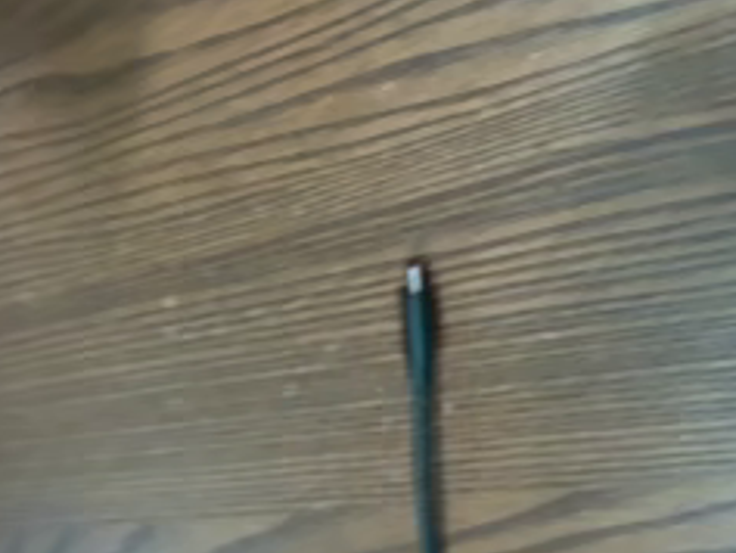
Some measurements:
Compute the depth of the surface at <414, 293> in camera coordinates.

27.2 cm or so.

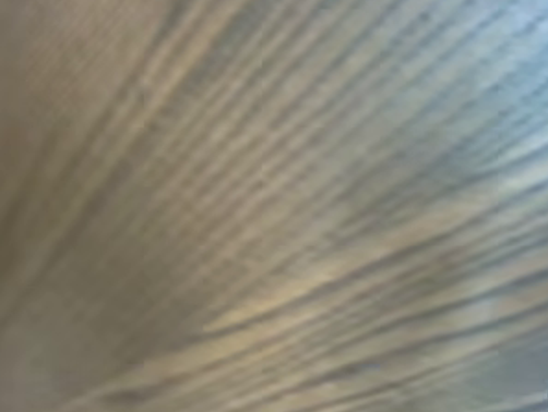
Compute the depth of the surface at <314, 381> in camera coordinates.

23.2 cm or so.

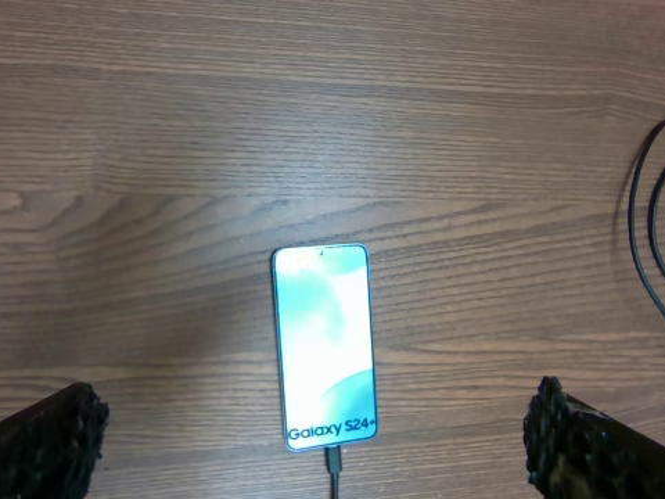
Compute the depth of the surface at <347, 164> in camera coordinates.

35.9 cm or so.

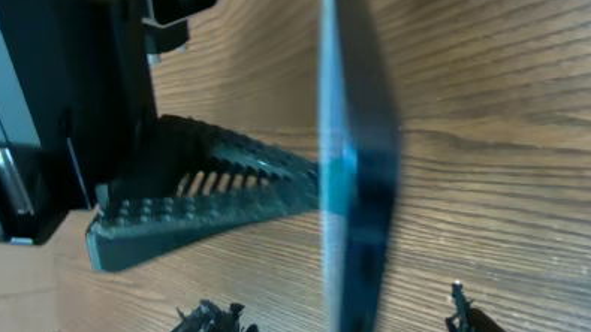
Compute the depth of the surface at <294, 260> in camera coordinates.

34.6 cm or so.

